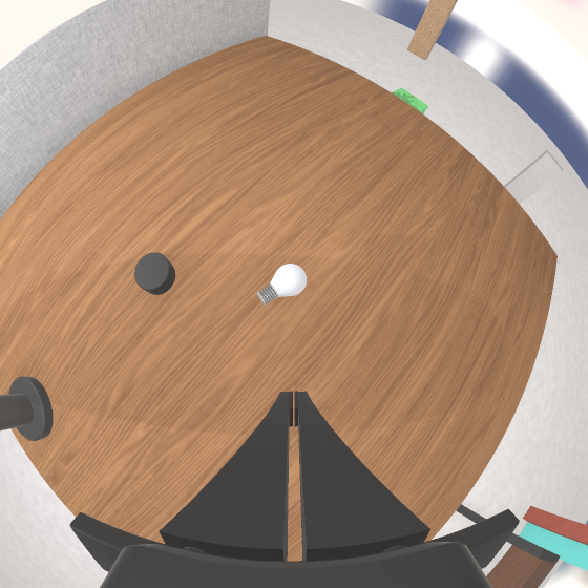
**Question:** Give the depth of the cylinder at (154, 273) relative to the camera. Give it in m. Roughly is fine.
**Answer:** 0.26 m

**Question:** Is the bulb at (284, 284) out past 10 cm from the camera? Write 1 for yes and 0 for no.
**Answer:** 1

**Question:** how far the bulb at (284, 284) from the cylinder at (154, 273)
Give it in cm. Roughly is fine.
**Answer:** 14 cm

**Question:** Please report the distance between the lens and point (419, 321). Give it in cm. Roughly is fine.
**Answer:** 30 cm

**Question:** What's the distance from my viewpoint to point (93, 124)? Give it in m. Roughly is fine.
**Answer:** 0.33 m

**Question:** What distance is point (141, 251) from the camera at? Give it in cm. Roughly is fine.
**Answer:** 29 cm

